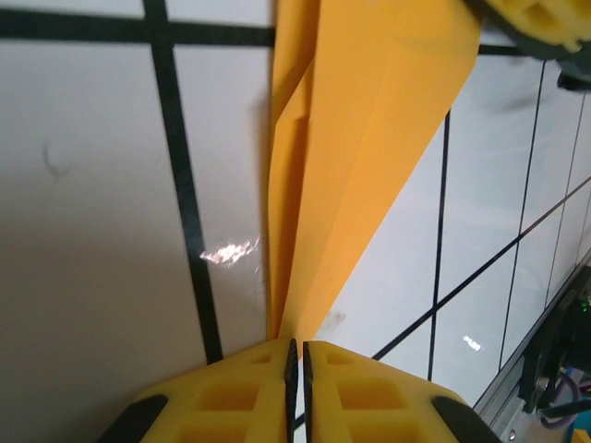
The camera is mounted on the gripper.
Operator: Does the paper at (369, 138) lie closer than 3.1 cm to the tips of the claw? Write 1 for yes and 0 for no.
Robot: 0
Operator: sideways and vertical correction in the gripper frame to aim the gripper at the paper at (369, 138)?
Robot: 1.9 cm to the right; 4.9 cm up
